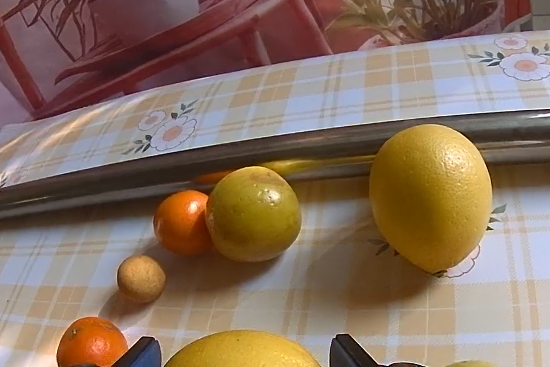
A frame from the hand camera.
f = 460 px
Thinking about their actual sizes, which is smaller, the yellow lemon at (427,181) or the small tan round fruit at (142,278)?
small tan round fruit

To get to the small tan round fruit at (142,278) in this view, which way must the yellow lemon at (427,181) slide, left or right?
left

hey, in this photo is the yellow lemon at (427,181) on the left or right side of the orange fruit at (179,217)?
right

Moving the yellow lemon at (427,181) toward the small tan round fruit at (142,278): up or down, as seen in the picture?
down

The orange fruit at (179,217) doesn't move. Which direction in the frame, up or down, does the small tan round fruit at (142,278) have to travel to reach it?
up

